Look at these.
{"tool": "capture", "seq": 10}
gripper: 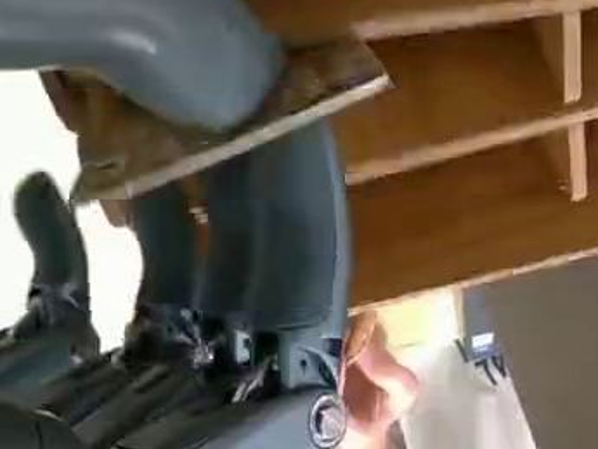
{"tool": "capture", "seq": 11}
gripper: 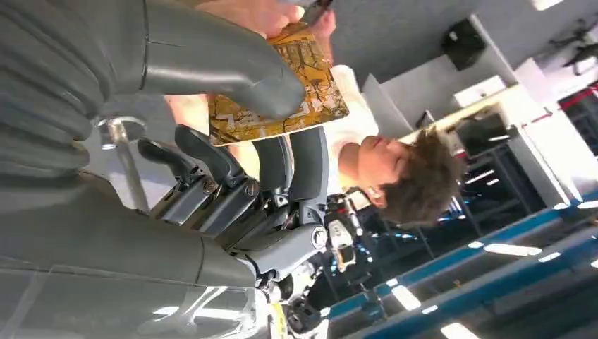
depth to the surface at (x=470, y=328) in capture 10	57.3 cm
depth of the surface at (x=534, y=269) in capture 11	333.9 cm
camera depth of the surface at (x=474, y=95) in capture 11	245.6 cm
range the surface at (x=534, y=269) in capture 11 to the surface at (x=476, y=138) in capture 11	179.7 cm
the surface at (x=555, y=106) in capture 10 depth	16.6 cm
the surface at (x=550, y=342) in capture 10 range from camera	35.4 cm
